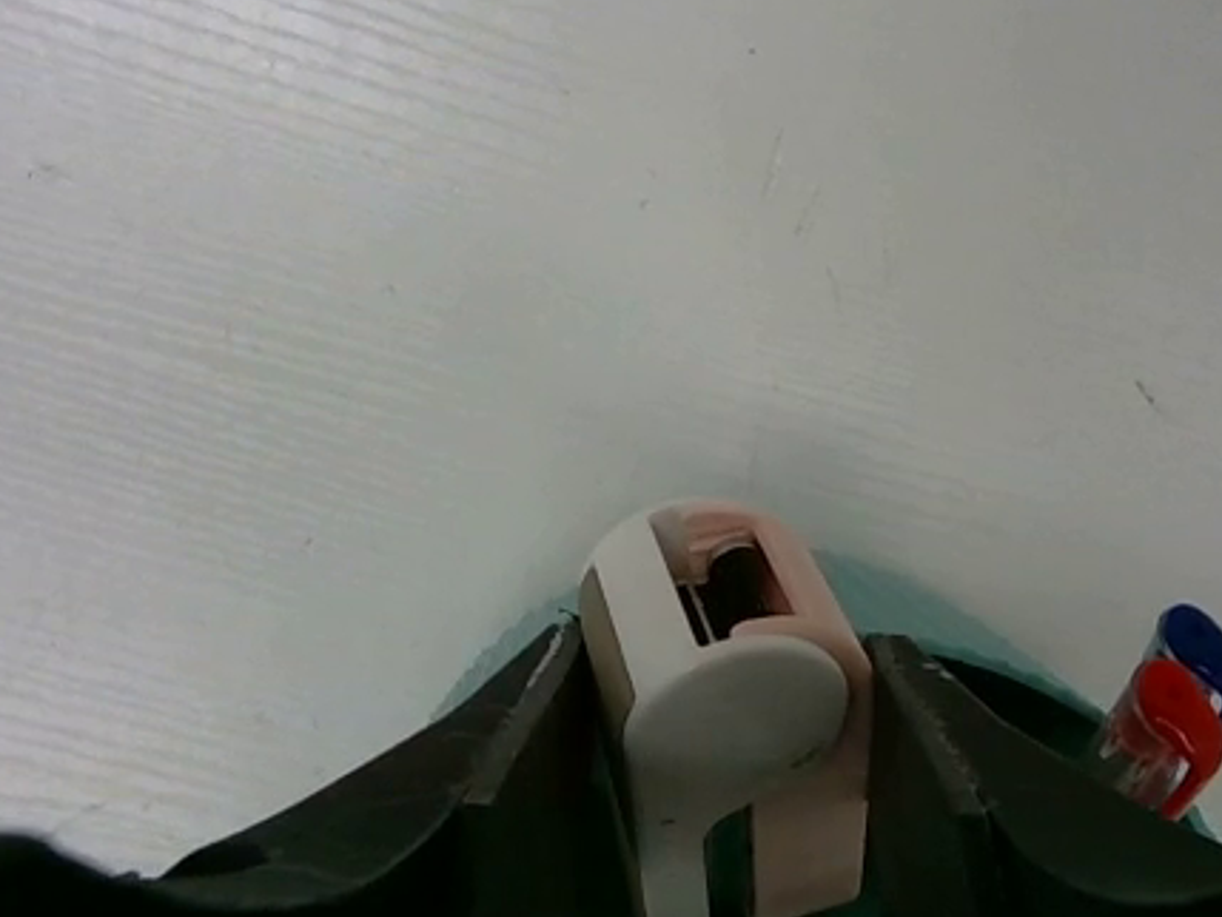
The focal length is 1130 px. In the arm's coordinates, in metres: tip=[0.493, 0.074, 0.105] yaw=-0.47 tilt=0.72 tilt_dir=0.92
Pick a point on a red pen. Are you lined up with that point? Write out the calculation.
Red pen: at (1163, 741)
Spot straight below the gripper: (725, 653)
Offset right in the image ≈ 0.048 m
Offset up in the image ≈ -0.006 m
Image right, in the arm's axes = (cos(yaw), sin(yaw)) = (cos(-0.47), sin(-0.47)) = (0.892, -0.453)
Image up, in the arm's axes = (-sin(yaw), cos(yaw)) = (0.453, 0.892)
Move = offset right × image right + offset up × image up = 0.048 × (0.892, -0.453) + (-0.006) × (0.453, 0.892) = (0.040, -0.027) m
New position = tip + move = (0.493, 0.074) + (0.040, -0.027) = (0.533, 0.047) m
Distance to move = √(0.040² + (-0.027)²) = 0.048 m
Lined up (within 0.02 m)? 0.048 ≥ 0.02, so no
